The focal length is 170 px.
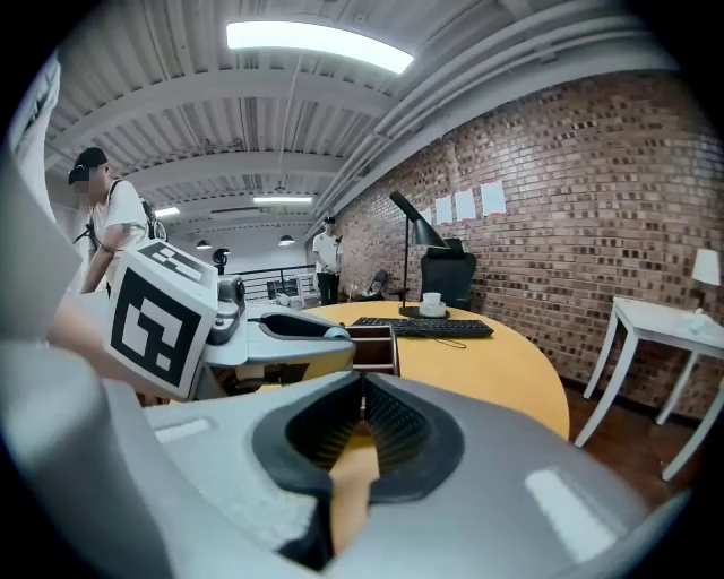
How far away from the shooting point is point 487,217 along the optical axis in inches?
52.32

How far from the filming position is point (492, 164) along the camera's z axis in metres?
1.137

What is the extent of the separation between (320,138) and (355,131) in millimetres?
580

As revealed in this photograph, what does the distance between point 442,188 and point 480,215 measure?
0.580 meters

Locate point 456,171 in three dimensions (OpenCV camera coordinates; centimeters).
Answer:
(99.1, -125.8, 148.7)

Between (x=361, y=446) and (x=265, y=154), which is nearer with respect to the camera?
(x=361, y=446)

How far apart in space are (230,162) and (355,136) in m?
2.133

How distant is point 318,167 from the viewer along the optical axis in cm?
269.5

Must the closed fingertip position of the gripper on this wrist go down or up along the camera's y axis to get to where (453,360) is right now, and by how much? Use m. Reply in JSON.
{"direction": "down", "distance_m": 0.122}

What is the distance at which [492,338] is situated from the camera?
0.434 m

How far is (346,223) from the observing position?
4170 millimetres

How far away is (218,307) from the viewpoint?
0.106 m

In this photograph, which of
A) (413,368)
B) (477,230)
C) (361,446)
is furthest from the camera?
(477,230)

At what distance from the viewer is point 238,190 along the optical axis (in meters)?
3.292

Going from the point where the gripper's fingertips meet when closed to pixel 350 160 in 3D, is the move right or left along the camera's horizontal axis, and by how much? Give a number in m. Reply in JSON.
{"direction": "left", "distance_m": 0.213}

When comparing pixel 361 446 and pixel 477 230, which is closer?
pixel 361 446

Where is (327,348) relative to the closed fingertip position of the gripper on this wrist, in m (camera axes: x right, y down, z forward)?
(-0.025, -0.001, 0.036)

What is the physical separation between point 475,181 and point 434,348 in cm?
176.2

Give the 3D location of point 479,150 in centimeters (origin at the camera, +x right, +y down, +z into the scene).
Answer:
(112.1, -134.2, 120.2)

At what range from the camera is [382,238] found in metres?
2.889

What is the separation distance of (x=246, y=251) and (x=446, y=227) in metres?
5.319

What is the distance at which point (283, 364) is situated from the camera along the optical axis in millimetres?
115

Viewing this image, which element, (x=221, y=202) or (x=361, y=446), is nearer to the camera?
(x=361, y=446)

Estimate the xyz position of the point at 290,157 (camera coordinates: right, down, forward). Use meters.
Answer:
(-1.292, -2.299, 2.428)

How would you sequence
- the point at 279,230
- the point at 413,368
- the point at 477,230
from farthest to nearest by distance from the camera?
1. the point at 279,230
2. the point at 477,230
3. the point at 413,368

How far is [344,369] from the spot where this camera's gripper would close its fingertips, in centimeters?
6.1

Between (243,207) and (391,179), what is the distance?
4.015 meters
